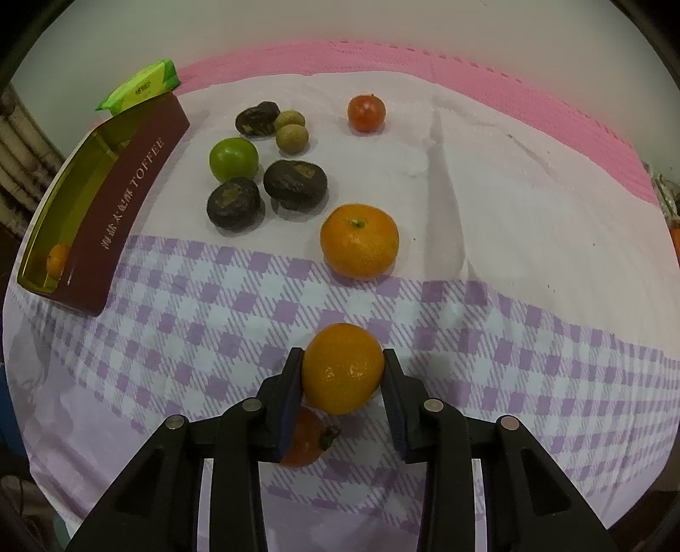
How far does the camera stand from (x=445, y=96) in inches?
8.00

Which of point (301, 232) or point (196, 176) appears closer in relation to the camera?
point (301, 232)

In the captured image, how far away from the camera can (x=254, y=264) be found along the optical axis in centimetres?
15.3

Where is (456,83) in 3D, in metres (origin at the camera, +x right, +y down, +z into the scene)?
(0.143, -0.255, 0.227)

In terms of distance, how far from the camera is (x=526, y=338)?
0.128 m

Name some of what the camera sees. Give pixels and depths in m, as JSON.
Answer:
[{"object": "green fruit", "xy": [233, 159], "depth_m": 0.150}, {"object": "red-orange fruit", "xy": [366, 113], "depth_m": 0.171}, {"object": "reddish fruit", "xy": [304, 442], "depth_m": 0.098}, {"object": "orange", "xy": [343, 367], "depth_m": 0.099}]

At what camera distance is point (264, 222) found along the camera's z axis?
16.3cm

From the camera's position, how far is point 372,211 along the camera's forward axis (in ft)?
0.421

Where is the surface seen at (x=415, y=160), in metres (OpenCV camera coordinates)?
(0.056, -0.098, 0.177)

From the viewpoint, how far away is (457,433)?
0.061 meters

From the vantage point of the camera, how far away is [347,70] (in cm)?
23.5

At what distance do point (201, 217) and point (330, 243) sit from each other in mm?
109

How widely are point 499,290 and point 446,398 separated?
2.79 inches

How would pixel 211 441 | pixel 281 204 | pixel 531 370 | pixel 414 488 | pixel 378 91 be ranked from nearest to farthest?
1. pixel 211 441
2. pixel 414 488
3. pixel 531 370
4. pixel 281 204
5. pixel 378 91

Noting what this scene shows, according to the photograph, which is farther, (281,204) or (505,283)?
(281,204)

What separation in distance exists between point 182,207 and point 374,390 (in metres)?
0.189

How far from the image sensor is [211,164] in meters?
0.152

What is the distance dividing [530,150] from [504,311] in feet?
0.578
